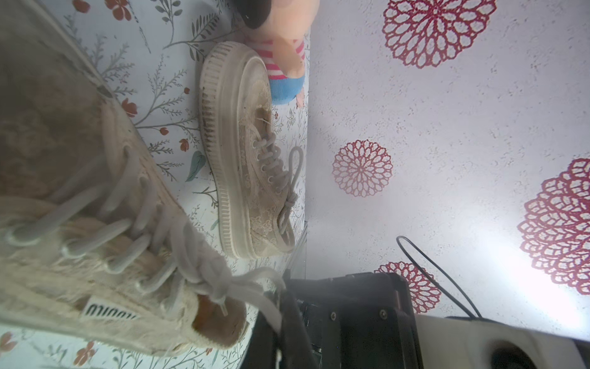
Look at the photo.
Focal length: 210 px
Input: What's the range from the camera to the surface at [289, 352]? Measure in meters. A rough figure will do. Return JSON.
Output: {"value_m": 0.06}
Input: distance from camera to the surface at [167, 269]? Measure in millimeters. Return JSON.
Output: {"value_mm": 95}
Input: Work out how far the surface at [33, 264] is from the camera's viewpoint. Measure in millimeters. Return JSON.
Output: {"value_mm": 66}
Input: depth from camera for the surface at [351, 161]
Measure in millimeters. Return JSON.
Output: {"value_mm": 651}
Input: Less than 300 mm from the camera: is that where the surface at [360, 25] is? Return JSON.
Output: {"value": false}
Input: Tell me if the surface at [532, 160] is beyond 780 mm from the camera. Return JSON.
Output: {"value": false}
